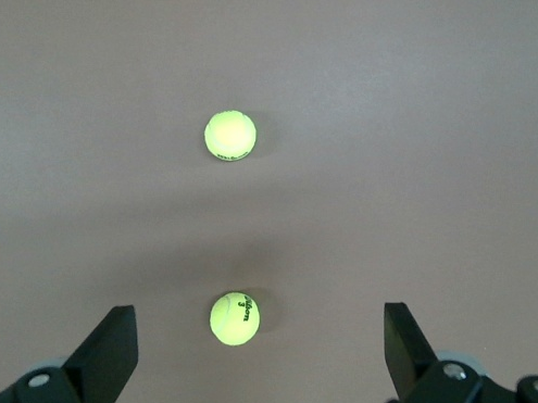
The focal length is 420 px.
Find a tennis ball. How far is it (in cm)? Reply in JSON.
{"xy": [234, 313], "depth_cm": 55.4}
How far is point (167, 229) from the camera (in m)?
0.605
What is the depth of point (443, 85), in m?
0.595
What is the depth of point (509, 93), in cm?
59.6
